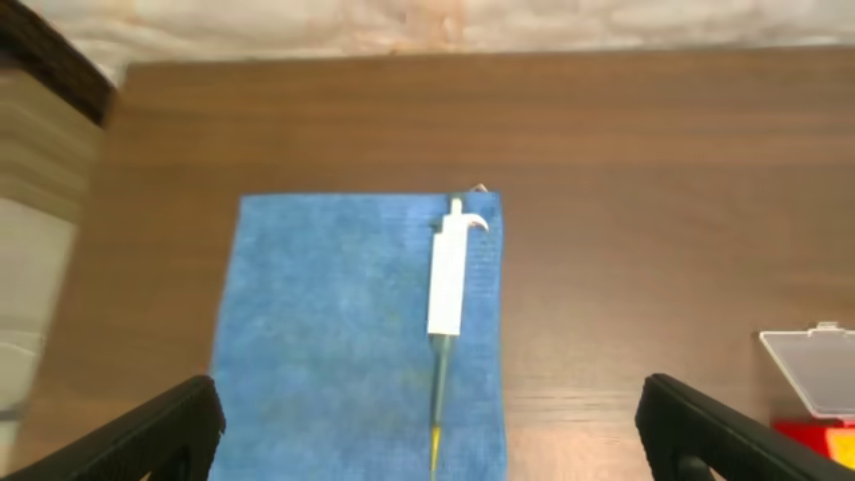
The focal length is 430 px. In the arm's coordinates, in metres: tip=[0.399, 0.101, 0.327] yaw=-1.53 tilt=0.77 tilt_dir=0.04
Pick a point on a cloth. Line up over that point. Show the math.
Cloth: at (322, 365)
Going straight down, the gripper lands at: (440, 383)
Gap right in the picture ≈ -0.114 m
Gap up in the picture ≈ 0.014 m
Picture right, in the arm's axes = (cos(yaw), sin(yaw)) = (cos(-1.53), sin(-1.53)) = (0.041, -0.999)
Picture up, in the arm's axes = (-sin(yaw), cos(yaw)) = (0.999, 0.041)
Move = gap right × picture right + gap up × picture up = -0.114 × (0.041, -0.999) + 0.014 × (0.999, 0.041) = (0.009, 0.114) m
Target = tip + move = (0.399, 0.101) + (0.009, 0.114) = (0.408, 0.215) m
Length of the move = √(0.009² + 0.114²) = 0.114 m
Lined up to begin with (within 0.02 m)? 0.114 ≥ 0.02, so no
